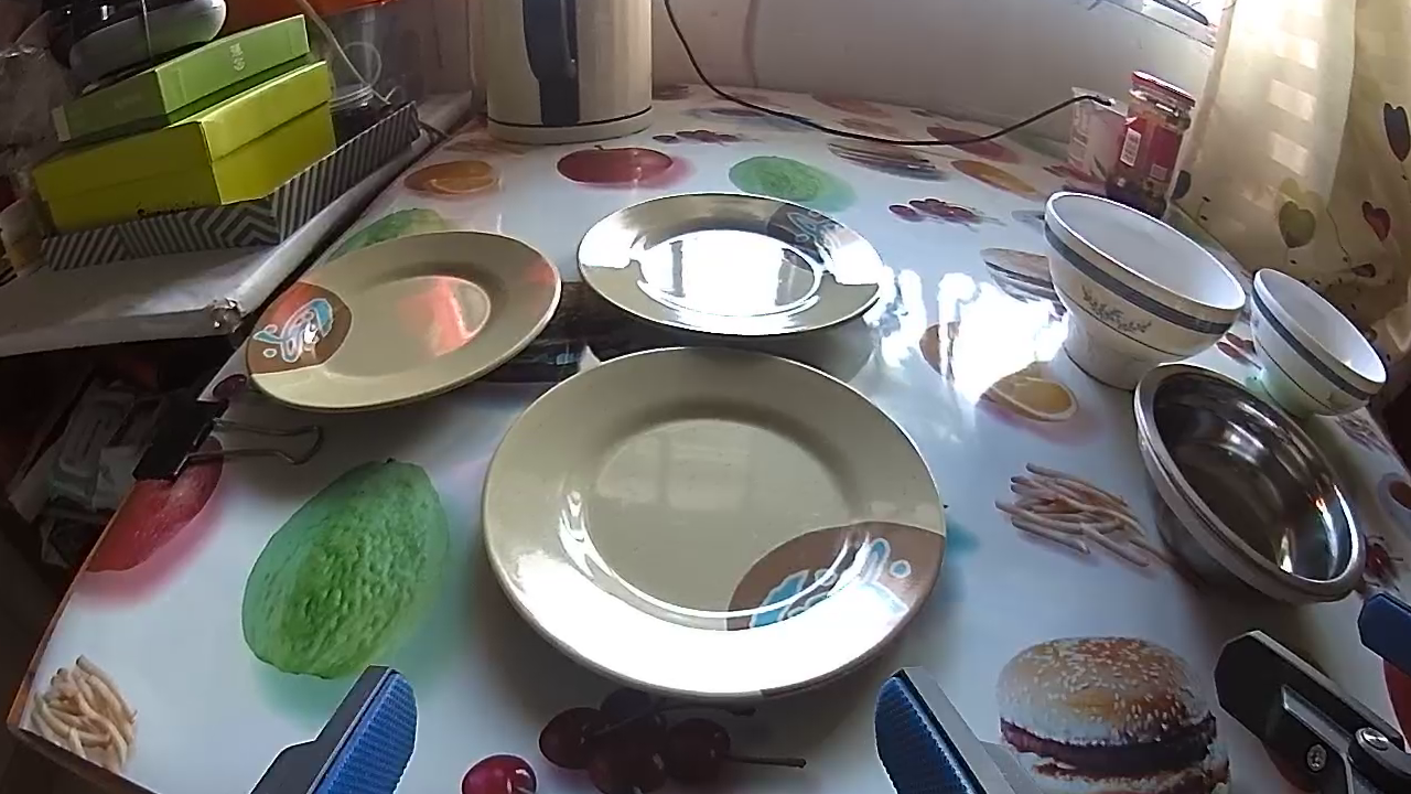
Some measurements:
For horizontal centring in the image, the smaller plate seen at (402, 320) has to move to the right.
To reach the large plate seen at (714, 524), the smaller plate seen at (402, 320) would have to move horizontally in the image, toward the right.
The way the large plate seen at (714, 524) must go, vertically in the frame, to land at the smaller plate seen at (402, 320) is up.
